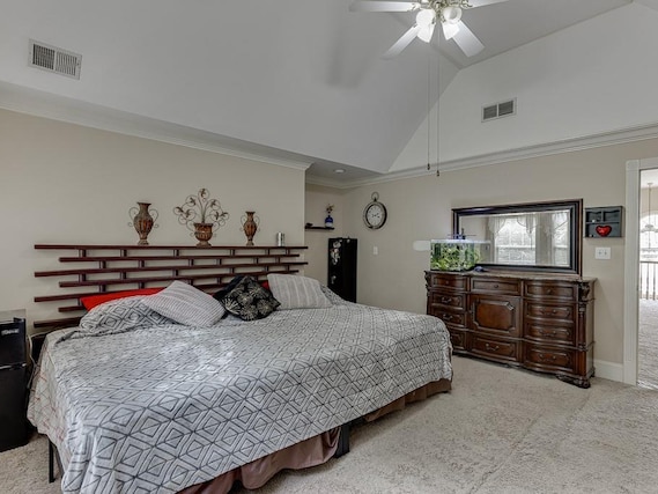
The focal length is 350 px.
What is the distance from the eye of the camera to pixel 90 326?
95.6 inches

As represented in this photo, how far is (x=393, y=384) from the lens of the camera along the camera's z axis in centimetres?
247

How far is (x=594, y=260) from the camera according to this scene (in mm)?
3556

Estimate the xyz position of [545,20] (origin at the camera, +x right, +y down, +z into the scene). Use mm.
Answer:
(2124, -2230, 3490)

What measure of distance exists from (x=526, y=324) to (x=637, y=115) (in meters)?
2.16

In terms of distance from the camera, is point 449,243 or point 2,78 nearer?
point 2,78

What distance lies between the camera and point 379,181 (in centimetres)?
546

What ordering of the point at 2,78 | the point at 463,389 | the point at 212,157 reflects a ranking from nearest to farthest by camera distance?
the point at 2,78, the point at 463,389, the point at 212,157

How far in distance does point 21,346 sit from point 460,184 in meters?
4.57

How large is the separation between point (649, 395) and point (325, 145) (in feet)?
12.9

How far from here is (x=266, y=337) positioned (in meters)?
2.47

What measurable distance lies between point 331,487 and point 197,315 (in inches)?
62.8

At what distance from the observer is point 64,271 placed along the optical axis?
9.44 feet

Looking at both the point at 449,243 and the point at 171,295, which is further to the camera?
the point at 449,243

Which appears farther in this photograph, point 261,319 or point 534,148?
point 534,148

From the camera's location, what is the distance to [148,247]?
3.31 metres

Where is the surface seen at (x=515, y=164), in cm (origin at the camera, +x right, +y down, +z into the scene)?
(214, -95, 408)

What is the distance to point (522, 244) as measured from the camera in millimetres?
4058

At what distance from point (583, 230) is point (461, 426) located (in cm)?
243

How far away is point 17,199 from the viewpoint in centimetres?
269

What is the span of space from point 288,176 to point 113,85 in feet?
7.18

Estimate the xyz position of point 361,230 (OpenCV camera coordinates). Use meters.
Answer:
(0.52, -0.27, 5.74)

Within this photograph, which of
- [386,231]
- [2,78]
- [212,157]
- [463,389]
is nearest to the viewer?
[2,78]
